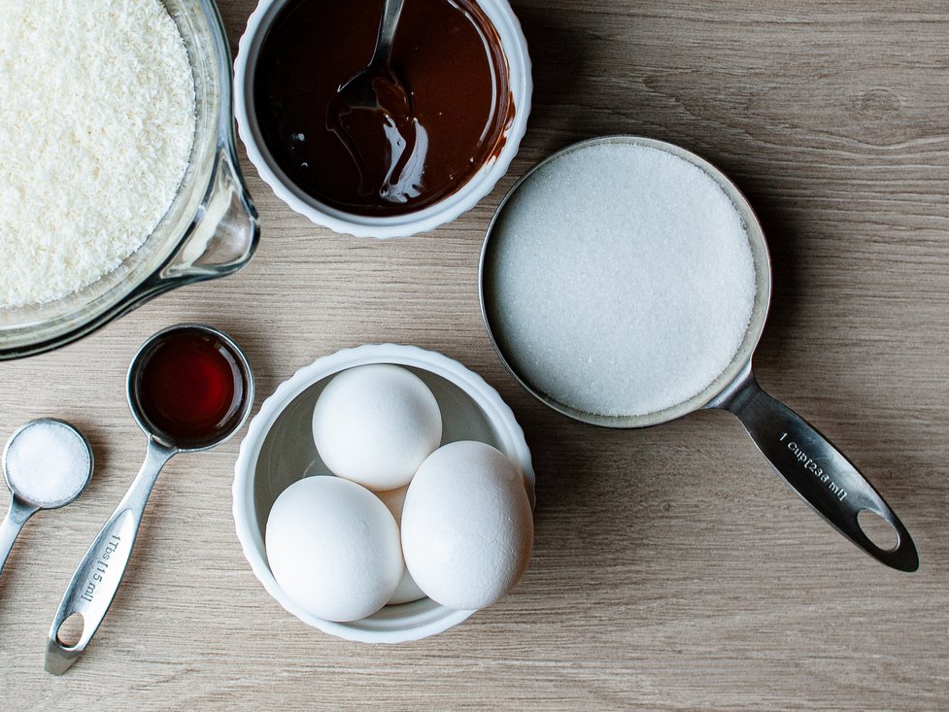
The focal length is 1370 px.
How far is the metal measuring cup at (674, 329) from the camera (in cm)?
45.3
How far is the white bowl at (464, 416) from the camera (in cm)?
45.4
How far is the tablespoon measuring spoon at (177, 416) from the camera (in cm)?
46.9
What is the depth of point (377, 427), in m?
0.447
